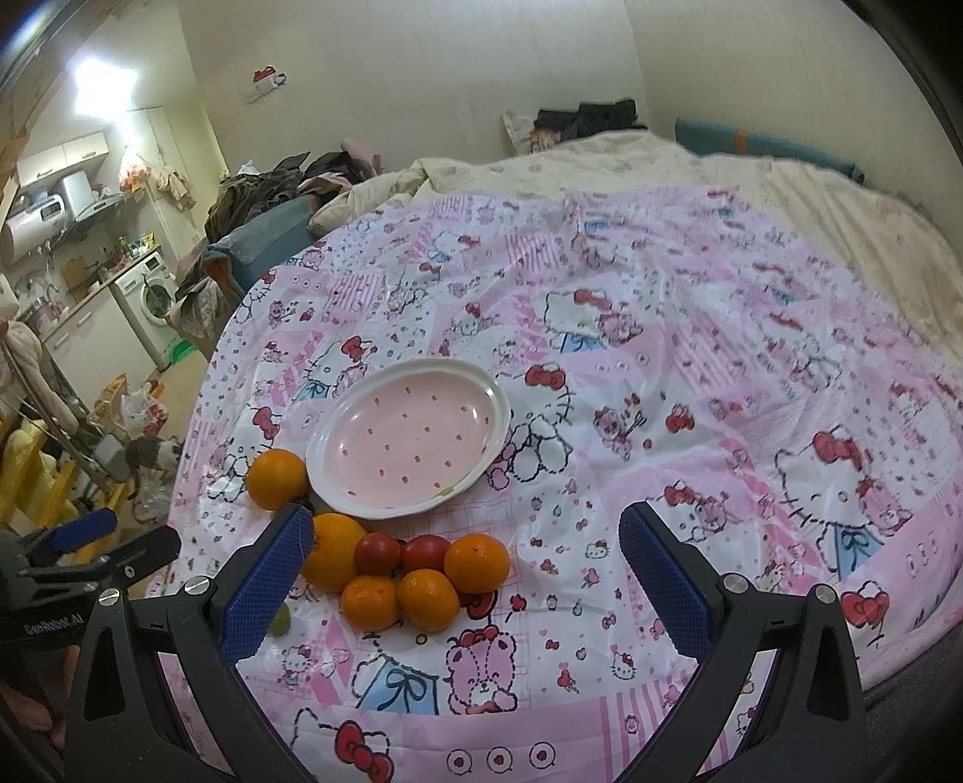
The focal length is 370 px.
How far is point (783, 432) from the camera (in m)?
0.236
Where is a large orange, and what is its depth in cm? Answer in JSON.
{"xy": [275, 479], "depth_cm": 29.7}
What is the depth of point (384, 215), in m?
0.792
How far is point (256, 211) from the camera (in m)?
0.765
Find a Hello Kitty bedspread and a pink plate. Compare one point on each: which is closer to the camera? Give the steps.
Hello Kitty bedspread: pixel (677, 355), depth ≈ 33.2 cm
Pink plate: pixel (416, 430), depth ≈ 37.0 cm
Depths: 33.2 < 37.0
Closer to the camera: Hello Kitty bedspread
